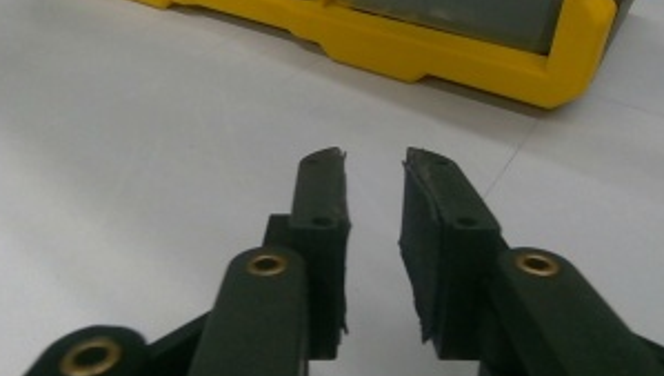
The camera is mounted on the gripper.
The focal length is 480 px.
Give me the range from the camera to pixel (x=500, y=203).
~7.1 inches

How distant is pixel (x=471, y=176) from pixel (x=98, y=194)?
~5.9 inches

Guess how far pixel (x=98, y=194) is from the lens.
~7.7 inches

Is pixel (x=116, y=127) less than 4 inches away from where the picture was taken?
no

